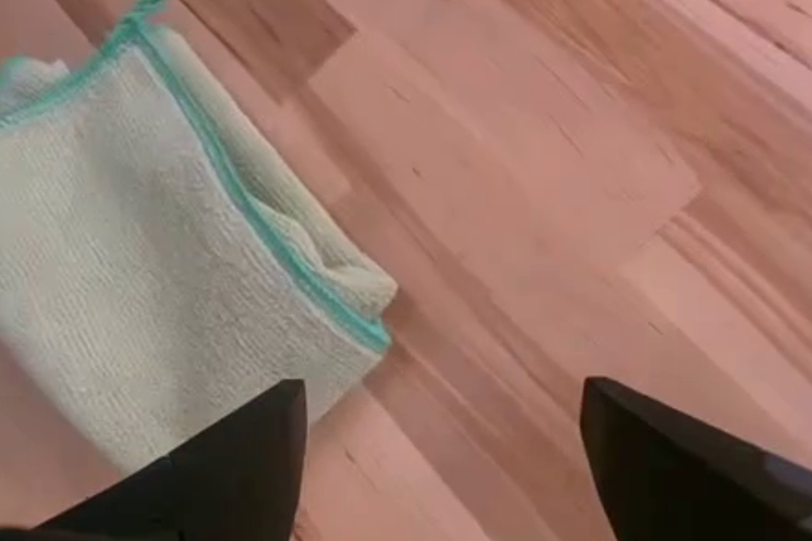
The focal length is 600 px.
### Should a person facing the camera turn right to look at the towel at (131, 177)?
Yes

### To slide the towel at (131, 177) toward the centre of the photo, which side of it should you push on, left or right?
Left

